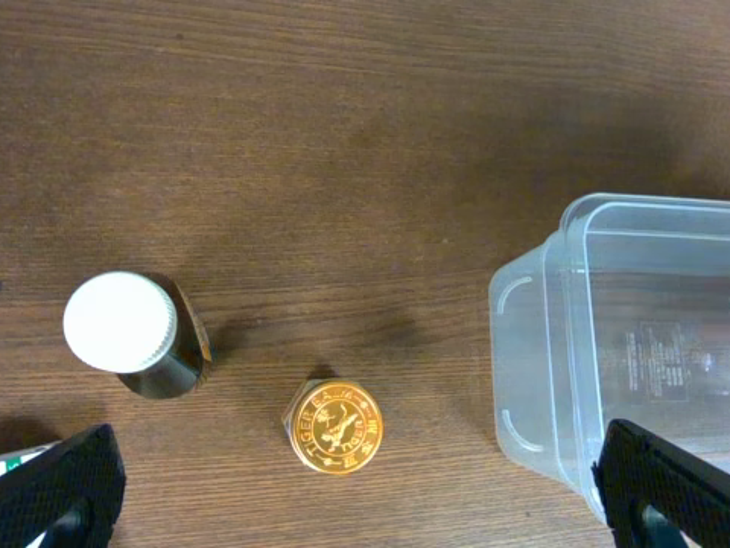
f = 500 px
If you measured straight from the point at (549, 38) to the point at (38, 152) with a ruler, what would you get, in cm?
33.1 centimeters
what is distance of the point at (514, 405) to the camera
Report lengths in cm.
25.9 centimeters
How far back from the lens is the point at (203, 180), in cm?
27.4 centimeters
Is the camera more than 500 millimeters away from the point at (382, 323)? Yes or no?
no
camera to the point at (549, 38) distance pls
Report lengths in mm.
347 millimeters
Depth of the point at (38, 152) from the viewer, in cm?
25.9 centimeters
